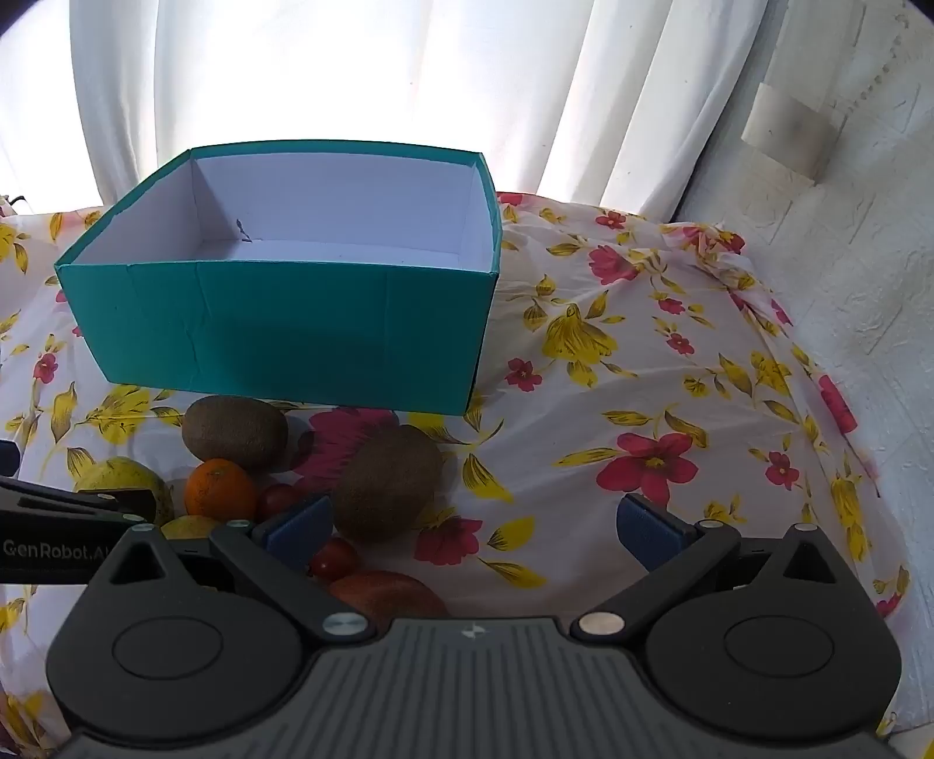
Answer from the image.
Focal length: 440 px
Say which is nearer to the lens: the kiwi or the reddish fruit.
The reddish fruit
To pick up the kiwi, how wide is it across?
4.7 cm
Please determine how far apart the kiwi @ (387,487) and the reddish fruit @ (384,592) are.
5.9 cm
